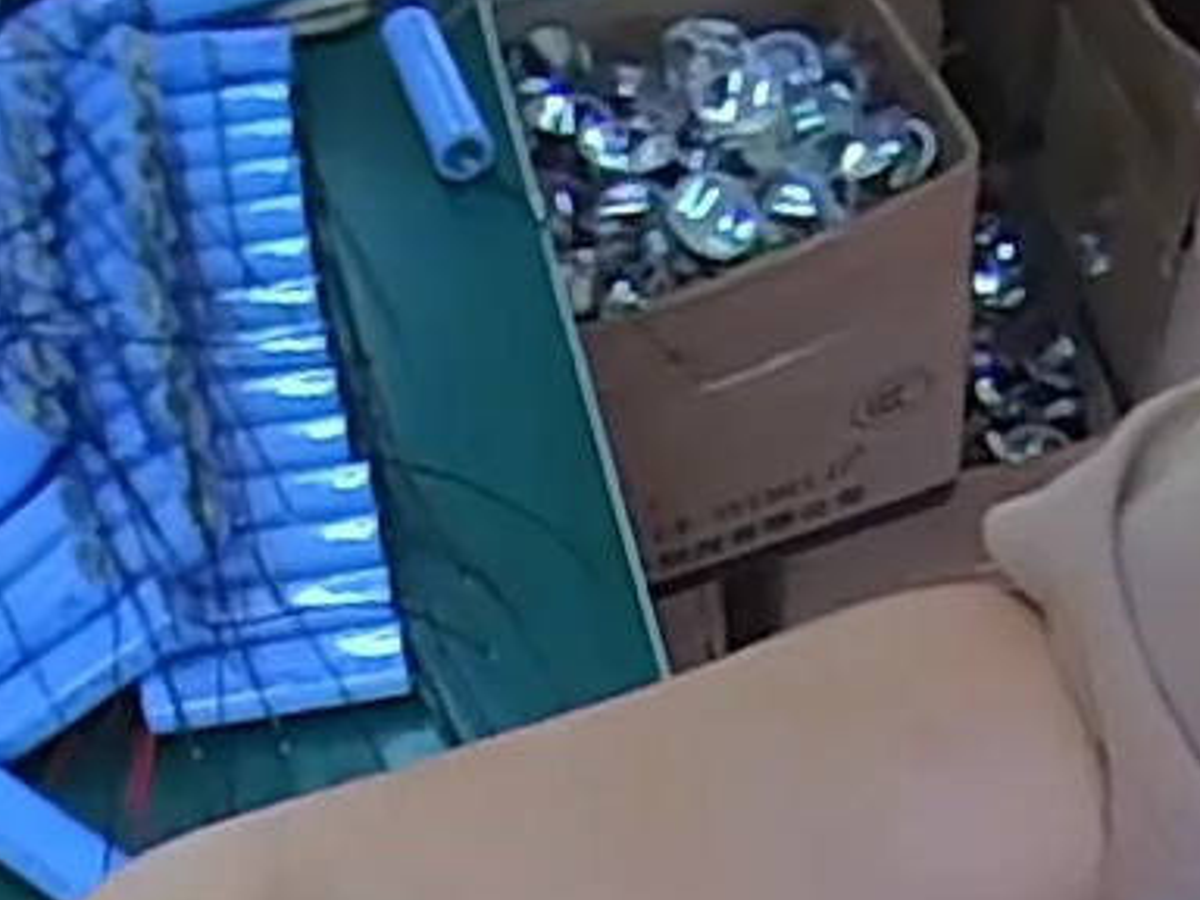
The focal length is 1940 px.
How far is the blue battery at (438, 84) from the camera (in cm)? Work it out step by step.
Edge pixels: (402, 5), (475, 180)
Actual size ≈ 5.9 cm
Size in pixels = √((475 - 402)² + (180 - 5)²) = 190 px
Distance = focal length × actual size / size in pixels = 1940 × 5.9 / 190 = 60.2 cm
